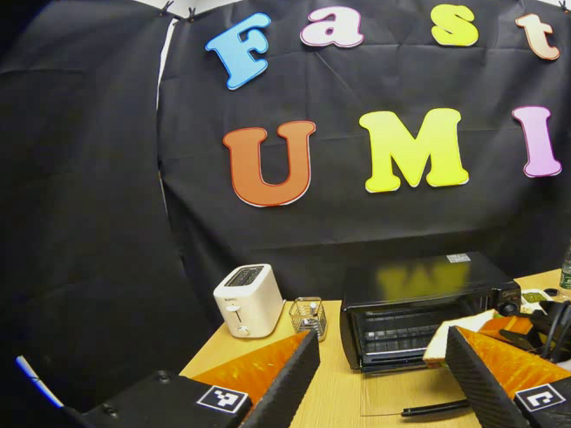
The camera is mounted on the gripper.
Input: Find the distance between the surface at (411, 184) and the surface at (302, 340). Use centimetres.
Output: 73.0 cm
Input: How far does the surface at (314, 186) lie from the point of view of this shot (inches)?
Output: 32.3 in
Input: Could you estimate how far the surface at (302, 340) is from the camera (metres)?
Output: 0.132 m
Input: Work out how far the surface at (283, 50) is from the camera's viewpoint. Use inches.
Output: 31.0 in
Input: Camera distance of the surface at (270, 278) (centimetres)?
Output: 72.1 cm
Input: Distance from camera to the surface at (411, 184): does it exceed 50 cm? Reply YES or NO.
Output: YES
